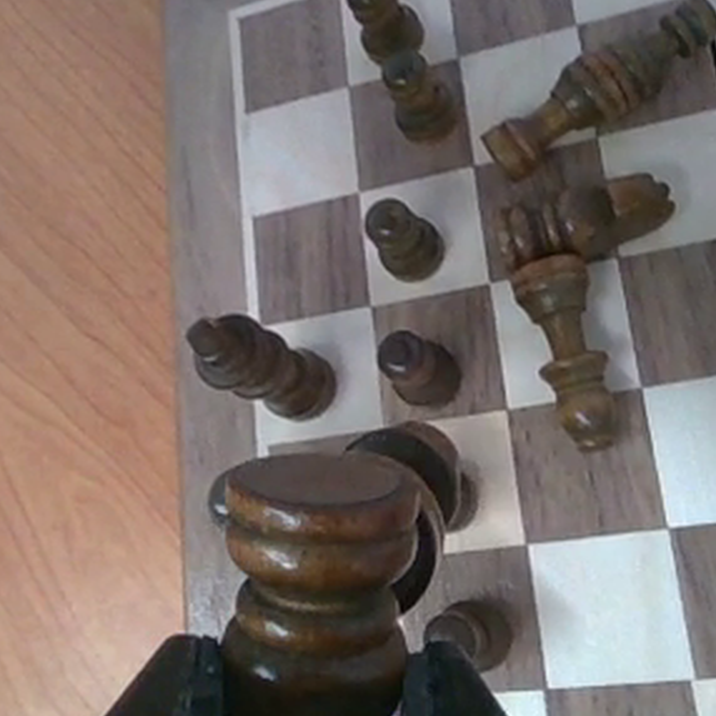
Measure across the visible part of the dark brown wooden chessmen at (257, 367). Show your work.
True span: about 1.5 cm
Edges: (241, 397), (275, 336)
Apparent span = sqrt((275 - 241)^2 + (397 - 336)^2) = 70 px
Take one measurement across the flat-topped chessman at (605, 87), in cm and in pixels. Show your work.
True span: about 1.7 cm
Edges: (584, 53), (623, 117)
Apparent span = sqrt((623 - 584)^2 + (117 - 53)^2) = 75 px
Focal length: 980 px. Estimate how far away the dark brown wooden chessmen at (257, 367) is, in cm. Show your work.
Depth = focal length * true span / apparent span = 980 * 1.5 / 70 = 21.0 cm
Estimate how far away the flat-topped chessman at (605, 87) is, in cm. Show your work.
Depth = focal length * true span / apparent span = 980 * 1.7 / 75 = 22.2 cm
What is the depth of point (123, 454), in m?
0.286
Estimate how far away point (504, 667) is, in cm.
21.2
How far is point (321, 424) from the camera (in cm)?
24.0
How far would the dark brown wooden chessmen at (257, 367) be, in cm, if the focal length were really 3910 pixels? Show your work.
Depth = focal length * true span / apparent span = 3910 * 1.5 / 70 = 83.8 cm
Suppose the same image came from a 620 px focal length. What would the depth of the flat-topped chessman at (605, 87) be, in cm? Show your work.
Depth = focal length * true span / apparent span = 620 * 1.7 / 75 = 14.1 cm
